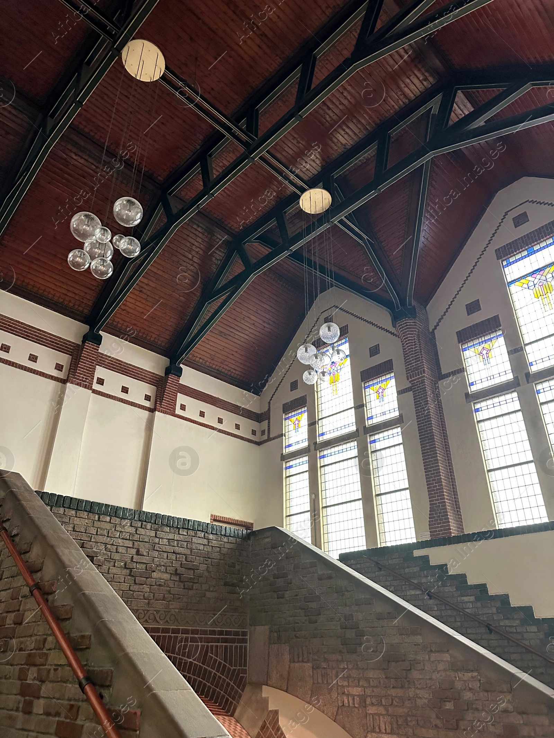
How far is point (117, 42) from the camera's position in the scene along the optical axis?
6.44 m

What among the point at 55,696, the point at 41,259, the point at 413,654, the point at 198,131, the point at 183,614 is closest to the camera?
the point at 55,696

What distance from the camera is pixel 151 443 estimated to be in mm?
11656

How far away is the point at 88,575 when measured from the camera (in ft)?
12.9

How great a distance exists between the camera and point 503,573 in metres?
7.35

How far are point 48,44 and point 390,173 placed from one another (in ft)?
18.7

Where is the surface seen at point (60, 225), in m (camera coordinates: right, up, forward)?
(-4.42, 2.93, 10.04)

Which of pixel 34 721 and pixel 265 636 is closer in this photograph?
pixel 34 721

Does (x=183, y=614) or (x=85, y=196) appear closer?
(x=183, y=614)

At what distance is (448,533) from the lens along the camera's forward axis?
9070mm

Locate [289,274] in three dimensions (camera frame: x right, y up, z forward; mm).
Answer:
(340, 2530, 13203)

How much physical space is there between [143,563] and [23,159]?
7.34m

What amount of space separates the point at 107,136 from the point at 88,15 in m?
2.88

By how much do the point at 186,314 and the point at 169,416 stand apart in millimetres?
2593

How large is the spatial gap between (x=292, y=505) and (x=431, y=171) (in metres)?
8.43

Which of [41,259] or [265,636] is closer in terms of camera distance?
[265,636]

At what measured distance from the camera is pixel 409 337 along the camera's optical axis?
428 inches

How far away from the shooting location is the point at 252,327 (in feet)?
44.7

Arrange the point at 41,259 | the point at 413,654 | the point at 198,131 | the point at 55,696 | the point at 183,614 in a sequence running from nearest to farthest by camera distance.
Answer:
the point at 55,696
the point at 413,654
the point at 183,614
the point at 198,131
the point at 41,259

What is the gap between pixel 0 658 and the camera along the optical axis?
13.3 ft

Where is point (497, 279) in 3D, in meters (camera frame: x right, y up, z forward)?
(4.62, 1.87, 10.29)

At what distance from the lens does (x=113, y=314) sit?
11.8 metres

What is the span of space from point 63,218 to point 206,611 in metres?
7.91
